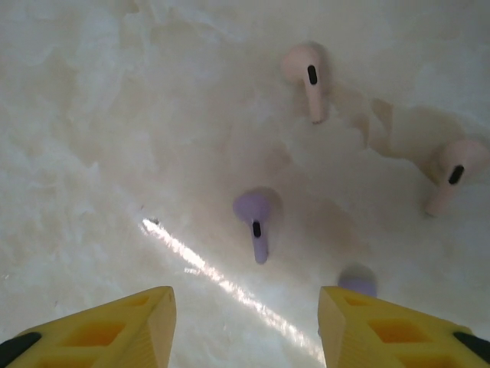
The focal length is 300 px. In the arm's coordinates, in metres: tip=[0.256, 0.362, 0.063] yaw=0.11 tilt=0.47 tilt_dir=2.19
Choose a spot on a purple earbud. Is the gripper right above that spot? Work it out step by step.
Purple earbud: at (253, 206)
Spot straight below the gripper: (272, 256)
Error right in the picture: about -0.008 m
Error up in the picture: about 0.024 m
Picture right, in the arm's axes = (cos(yaw), sin(yaw)) = (cos(0.11), sin(0.11)) = (0.994, 0.110)
Picture up, in the arm's axes = (-sin(yaw), cos(yaw)) = (-0.110, 0.994)
Move = error right * picture right + error up * picture up = -0.008 * (0.994, 0.110) + 0.024 * (-0.110, 0.994) = (-0.011, 0.023) m
Goal = tip + move = (0.256, 0.362) + (-0.011, 0.023) = (0.245, 0.385) m
Length of the move = sqrt((-0.011)^2 + 0.023^2) = 0.025 m
Lined up (within 0.02 m)? 0.025 >= 0.02, so no
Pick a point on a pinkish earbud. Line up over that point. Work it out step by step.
Pinkish earbud: at (465, 157)
Spot straight below the gripper: (272, 256)
Error right in the picture: about 0.077 m
Error up in the picture: about 0.045 m
Picture right, in the arm's axes = (cos(yaw), sin(yaw)) = (cos(0.11), sin(0.11)) = (0.994, 0.110)
Picture up, in the arm's axes = (-sin(yaw), cos(yaw)) = (-0.110, 0.994)
Move = error right * picture right + error up * picture up = 0.077 * (0.994, 0.110) + 0.045 * (-0.110, 0.994) = (0.072, 0.053) m
Goal = tip + move = (0.256, 0.362) + (0.072, 0.053) = (0.328, 0.415) m
Length of the move = sqrt(0.072^2 + 0.053^2) = 0.089 m
Already lined up (within 0.02 m)? 0.089 >= 0.02, so no
